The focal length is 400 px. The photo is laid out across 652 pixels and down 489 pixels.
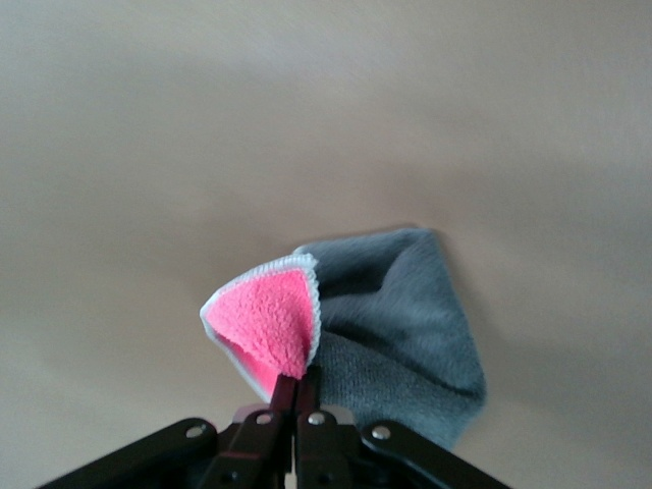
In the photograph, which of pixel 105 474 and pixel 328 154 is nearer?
pixel 105 474

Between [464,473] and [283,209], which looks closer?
[464,473]

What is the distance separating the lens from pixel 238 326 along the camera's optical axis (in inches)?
6.32

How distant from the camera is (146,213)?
0.801 ft

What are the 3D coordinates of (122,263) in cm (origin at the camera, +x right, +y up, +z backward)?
(-13.7, -1.2, -26.1)

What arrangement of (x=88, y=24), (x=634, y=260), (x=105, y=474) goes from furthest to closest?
(x=88, y=24) → (x=634, y=260) → (x=105, y=474)

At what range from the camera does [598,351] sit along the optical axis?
20.1 cm

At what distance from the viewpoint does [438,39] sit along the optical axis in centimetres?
17.4

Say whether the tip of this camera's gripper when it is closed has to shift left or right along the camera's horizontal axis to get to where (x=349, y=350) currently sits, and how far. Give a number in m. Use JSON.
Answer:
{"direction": "right", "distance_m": 0.021}

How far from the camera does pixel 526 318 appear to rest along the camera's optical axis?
0.20 metres

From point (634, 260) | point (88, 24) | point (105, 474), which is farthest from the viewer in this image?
point (88, 24)

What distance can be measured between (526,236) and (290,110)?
0.437 ft

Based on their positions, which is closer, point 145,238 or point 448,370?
point 448,370

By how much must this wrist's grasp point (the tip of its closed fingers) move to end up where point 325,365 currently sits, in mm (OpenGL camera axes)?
(9, 7, -11)

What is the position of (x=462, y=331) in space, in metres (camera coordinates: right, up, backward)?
(0.067, -0.043, -0.199)

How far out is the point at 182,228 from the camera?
0.791ft

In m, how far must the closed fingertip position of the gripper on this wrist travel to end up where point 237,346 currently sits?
0.03

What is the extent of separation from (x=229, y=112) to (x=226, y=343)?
0.12 metres

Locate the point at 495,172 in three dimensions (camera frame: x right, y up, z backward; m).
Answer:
(0.079, 0.035, -0.186)

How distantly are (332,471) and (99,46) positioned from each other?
0.24m

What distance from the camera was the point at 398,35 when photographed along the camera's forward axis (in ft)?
0.58

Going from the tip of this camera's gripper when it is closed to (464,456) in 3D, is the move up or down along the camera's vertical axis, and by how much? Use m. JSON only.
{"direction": "down", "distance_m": 0.071}

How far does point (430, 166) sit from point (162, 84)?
150 millimetres

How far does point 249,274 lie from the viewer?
0.17 metres

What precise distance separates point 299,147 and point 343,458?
0.15 metres

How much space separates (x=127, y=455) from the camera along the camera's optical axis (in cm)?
9.9

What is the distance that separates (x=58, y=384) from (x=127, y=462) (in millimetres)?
288
